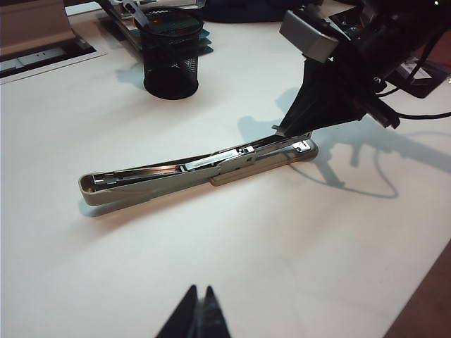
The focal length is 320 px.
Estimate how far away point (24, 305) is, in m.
0.272
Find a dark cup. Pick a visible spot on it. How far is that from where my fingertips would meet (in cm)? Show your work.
Where the fingertips would meet: at (200, 298), depth ≈ 9.5 cm
Dark cup: at (170, 39), depth ≈ 43.2 cm
Forward = object depth − fingertip depth = 43.2 − 9.5 = 33.7 cm
Right of the fingertips ≈ -7.3 cm
Down from the fingertips ≈ -21.4 cm
Distance = √(forward² + right² + down²) = √(33.7² + (-7.3)² + (-21.4)²) = 40.6 cm
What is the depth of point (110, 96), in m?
0.469
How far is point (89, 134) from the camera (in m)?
0.414
